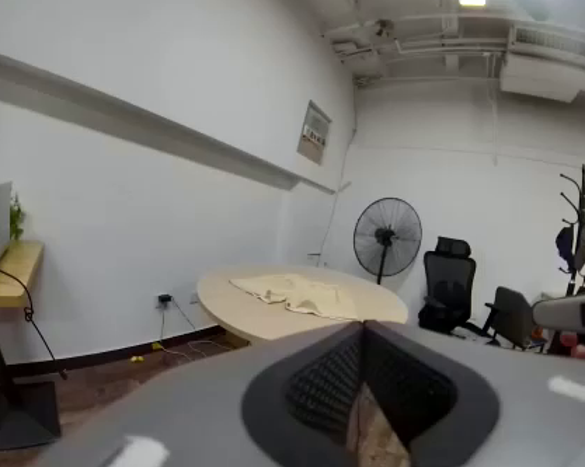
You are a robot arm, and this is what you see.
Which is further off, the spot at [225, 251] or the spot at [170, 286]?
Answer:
The spot at [225, 251] is the farther one.
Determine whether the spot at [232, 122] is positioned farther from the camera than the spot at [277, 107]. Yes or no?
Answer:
No
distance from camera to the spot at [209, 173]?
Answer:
It's 145 centimeters away.
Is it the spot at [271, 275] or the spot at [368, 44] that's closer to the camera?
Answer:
The nearer one is the spot at [271, 275].
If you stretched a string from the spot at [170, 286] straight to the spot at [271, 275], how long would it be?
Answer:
Best guess: 77 centimeters.
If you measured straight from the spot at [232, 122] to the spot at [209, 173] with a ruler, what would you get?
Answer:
Looks like 37 centimeters.
